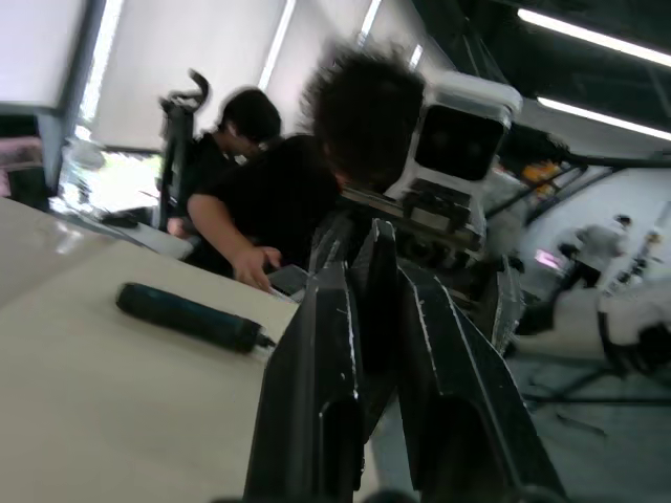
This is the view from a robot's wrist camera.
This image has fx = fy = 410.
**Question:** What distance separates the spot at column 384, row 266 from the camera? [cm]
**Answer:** 8.2

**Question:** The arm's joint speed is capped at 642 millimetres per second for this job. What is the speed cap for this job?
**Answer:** 642 millimetres per second

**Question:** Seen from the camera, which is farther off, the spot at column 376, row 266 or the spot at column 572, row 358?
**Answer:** spot at column 572, row 358

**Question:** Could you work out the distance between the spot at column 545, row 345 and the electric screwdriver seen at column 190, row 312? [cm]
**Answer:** 37.4

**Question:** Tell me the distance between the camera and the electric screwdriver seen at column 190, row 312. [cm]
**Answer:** 48.3

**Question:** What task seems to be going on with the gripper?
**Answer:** The gripper seems to be reaching near a dark cylindrical tool lying on the table.

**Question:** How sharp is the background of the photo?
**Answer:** Blurry and out of focus

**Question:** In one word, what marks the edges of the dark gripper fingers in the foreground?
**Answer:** Scratches

